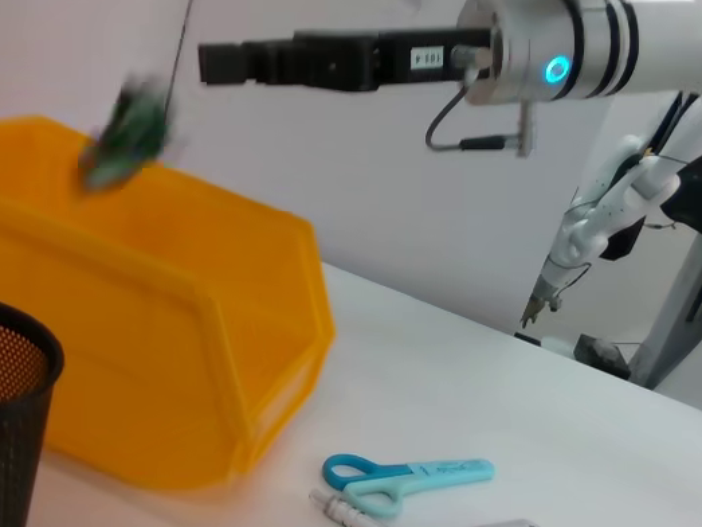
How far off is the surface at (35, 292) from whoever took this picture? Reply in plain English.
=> Seen from the camera, the surface at (35, 292) lies at a depth of 37.4 cm.
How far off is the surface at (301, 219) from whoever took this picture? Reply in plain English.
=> Seen from the camera, the surface at (301, 219) lies at a depth of 47.6 cm.
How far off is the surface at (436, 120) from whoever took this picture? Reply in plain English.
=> Seen from the camera, the surface at (436, 120) lies at a depth of 75.3 cm.
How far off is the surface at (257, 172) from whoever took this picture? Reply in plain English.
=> Seen from the camera, the surface at (257, 172) lies at a depth of 81.9 cm.
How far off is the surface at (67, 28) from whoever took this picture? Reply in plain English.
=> Seen from the camera, the surface at (67, 28) lies at a depth of 61.8 cm.
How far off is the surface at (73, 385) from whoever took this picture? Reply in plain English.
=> Seen from the camera, the surface at (73, 385) lies at a depth of 38.5 cm.
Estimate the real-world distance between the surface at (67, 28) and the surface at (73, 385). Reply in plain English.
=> A string stretched from the surface at (67, 28) to the surface at (73, 385) would measure 33.6 cm.
